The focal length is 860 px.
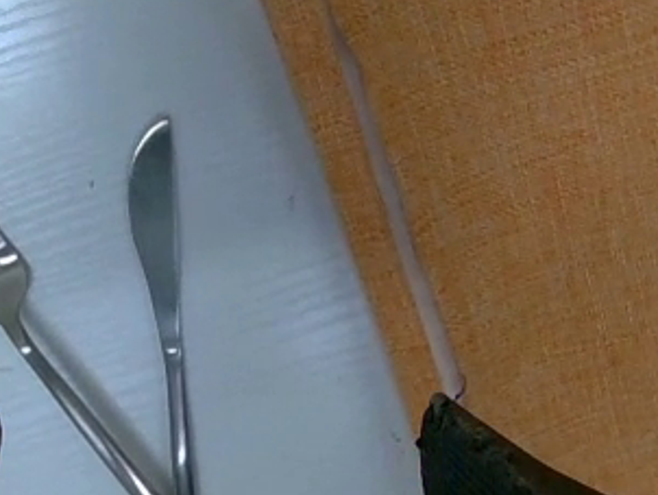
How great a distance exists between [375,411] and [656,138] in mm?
131

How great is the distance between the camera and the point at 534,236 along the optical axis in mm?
291

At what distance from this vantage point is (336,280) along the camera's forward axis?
29.3 cm

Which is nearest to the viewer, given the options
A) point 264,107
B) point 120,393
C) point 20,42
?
point 20,42

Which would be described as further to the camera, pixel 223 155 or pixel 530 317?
pixel 530 317

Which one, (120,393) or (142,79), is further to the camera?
(120,393)

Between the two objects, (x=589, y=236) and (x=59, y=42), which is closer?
(x=59, y=42)

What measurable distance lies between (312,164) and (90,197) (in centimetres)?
7.1

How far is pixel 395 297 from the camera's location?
281 mm

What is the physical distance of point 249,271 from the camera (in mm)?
286

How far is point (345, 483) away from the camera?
32.4 centimetres

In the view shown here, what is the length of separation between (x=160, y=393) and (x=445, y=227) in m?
0.114

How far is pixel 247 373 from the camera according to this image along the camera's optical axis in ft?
0.982

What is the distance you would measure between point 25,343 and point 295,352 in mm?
93

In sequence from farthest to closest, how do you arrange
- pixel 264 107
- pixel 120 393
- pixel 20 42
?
1. pixel 120 393
2. pixel 264 107
3. pixel 20 42

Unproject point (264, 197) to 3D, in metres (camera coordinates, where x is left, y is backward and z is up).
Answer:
(0.021, -0.278, 0.016)

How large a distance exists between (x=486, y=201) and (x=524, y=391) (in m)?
0.073

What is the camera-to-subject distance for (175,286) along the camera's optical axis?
11.11 inches

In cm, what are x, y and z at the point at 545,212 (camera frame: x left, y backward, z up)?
(-7.0, -28.9, 1.1)

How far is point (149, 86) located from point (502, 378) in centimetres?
15.4

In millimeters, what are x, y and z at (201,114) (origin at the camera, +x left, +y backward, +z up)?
(40, -265, 41)

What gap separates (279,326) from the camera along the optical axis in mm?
295

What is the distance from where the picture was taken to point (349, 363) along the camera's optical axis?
305 mm
